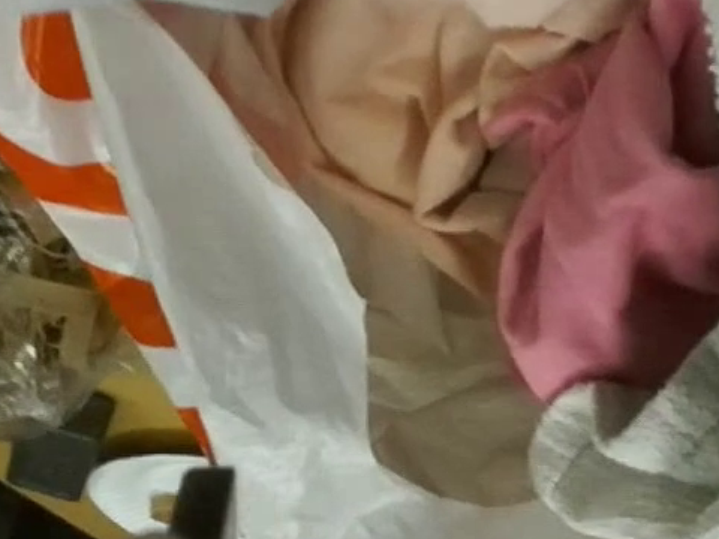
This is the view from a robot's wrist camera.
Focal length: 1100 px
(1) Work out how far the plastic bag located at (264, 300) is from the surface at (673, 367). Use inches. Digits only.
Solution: 3.9
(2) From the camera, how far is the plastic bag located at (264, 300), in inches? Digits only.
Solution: 10.6
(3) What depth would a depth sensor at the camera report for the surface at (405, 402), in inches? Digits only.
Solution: 14.2
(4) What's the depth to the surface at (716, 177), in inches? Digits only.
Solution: 9.3
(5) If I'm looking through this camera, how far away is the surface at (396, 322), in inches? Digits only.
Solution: 14.0
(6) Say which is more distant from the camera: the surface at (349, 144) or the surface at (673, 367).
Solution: surface at (349, 144)
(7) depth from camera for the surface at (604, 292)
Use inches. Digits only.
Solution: 10.0
